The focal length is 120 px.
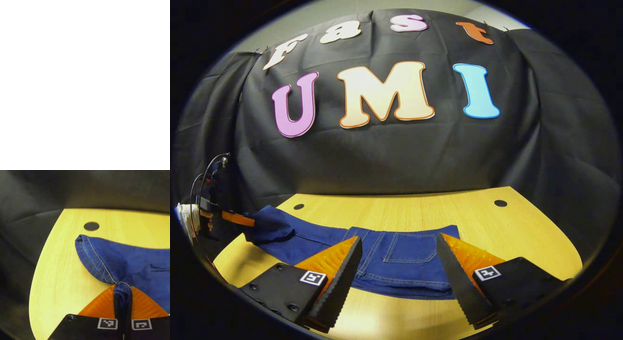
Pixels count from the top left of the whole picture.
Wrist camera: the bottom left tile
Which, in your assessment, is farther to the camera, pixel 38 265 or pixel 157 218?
pixel 157 218

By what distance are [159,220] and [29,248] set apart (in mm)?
750

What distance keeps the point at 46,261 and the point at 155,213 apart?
20.09 inches

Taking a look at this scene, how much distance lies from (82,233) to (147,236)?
0.724ft

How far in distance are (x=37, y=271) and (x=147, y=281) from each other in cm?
27.1

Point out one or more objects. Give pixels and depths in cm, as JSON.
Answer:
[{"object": "jeans", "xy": [162, 272], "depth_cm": 23.0}, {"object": "wooden table", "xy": [58, 282], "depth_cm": 26.0}]

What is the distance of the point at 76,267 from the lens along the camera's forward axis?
0.284m

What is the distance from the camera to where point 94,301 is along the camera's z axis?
0.107m

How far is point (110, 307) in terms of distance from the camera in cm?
9.4

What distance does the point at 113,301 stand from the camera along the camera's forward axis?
104 mm

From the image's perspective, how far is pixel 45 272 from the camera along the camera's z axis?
284mm

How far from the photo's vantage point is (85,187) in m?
0.372

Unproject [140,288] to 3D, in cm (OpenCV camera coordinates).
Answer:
(11.1, 8.3, 21.3)

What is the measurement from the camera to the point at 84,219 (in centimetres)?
43.1

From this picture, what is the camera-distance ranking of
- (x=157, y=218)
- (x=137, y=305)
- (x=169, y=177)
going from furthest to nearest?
(x=157, y=218), (x=169, y=177), (x=137, y=305)

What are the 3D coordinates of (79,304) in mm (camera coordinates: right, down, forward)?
(-18, 113, 217)

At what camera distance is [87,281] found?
252mm

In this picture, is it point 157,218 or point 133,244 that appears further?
point 157,218
